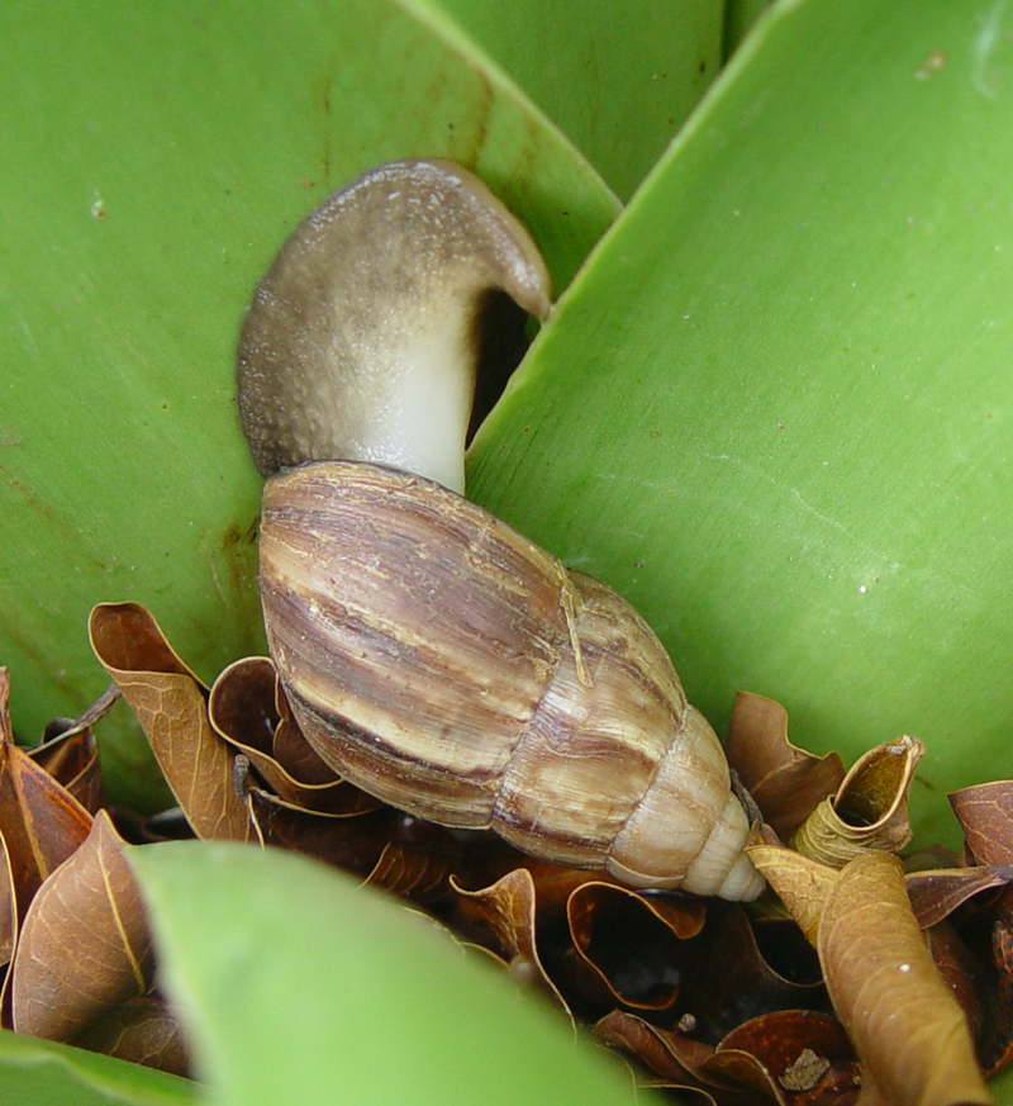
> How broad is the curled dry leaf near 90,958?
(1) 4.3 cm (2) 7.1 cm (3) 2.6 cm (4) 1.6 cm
(4) 1.6 cm
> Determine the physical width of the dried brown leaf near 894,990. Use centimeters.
1.1 cm
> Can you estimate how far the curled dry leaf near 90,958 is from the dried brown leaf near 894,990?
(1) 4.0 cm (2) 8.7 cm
(2) 8.7 cm
